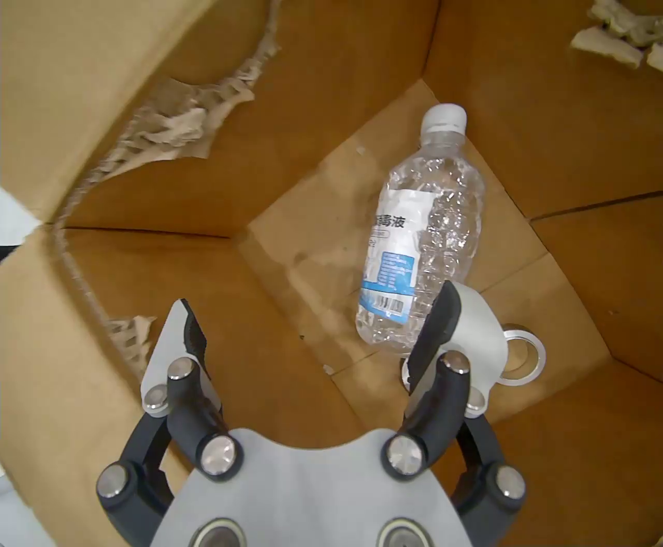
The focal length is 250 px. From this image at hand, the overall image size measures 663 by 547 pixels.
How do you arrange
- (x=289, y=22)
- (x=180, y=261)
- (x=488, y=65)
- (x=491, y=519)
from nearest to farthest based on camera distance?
1. (x=491, y=519)
2. (x=289, y=22)
3. (x=488, y=65)
4. (x=180, y=261)

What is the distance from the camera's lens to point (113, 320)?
114 mm

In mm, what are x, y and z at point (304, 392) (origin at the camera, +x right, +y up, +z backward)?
(-17, -94, -209)

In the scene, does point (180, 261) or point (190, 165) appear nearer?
point (190, 165)

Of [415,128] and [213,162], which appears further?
[415,128]

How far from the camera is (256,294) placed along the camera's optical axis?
235mm

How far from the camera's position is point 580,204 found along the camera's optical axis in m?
0.136

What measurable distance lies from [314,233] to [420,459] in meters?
0.202

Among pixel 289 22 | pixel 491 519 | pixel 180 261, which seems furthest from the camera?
pixel 180 261

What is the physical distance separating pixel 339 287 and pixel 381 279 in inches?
2.59

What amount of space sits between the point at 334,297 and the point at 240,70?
185 mm

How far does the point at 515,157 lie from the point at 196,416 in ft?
0.730

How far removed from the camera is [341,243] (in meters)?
0.235

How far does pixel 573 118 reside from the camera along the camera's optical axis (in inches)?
4.08

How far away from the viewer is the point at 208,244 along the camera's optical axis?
215 mm

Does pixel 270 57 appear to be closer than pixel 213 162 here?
Yes

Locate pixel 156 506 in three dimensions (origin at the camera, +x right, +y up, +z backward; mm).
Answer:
(-45, -59, -64)

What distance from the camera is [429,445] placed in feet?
0.204

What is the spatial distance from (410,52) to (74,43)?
0.178 metres

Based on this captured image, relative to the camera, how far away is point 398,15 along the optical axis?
12.0 cm

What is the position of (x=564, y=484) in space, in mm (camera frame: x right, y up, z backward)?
(154, -130, -148)

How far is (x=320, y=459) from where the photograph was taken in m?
0.061

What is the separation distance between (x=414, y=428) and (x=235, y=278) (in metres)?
0.191
